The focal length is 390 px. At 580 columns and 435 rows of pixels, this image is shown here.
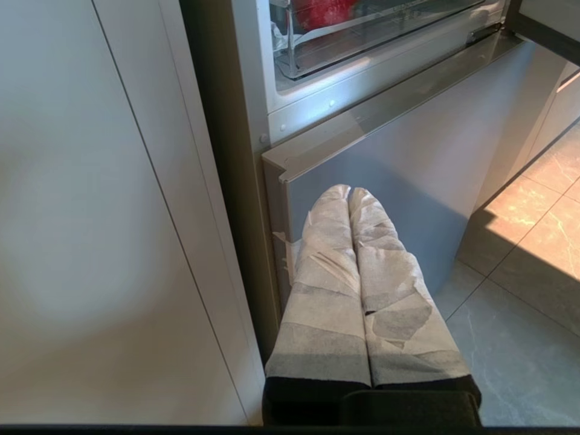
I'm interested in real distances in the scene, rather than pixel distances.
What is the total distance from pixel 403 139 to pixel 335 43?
156 millimetres

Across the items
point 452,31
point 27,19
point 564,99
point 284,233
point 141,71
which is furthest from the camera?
point 564,99

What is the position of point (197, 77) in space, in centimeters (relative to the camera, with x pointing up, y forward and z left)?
(14.7, 42.2, 9.7)

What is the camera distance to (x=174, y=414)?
26.46 inches

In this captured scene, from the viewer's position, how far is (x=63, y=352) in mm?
441

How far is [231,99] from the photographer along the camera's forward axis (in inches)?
16.46

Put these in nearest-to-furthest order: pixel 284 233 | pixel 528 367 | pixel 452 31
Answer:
pixel 284 233 < pixel 452 31 < pixel 528 367

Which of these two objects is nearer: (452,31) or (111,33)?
(111,33)

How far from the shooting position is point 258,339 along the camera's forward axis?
0.787 m

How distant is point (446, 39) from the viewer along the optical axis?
61.4 centimetres

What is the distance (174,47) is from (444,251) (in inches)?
33.61

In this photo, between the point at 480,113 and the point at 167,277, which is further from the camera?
the point at 480,113

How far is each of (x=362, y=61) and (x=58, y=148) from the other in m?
0.366

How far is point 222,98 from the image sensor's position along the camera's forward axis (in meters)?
0.423

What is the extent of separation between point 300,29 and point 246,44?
0.140m

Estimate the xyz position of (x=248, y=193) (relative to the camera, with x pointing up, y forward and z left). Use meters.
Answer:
(0.030, 0.493, 0.051)

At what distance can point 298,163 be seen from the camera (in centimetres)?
43.7

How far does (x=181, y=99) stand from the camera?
0.381m

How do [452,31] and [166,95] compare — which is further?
[452,31]

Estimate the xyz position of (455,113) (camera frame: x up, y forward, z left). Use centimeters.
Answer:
(16.7, 62.1, -26.4)

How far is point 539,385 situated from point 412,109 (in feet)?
2.998

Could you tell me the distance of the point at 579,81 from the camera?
1410 mm

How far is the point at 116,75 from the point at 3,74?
0.246ft
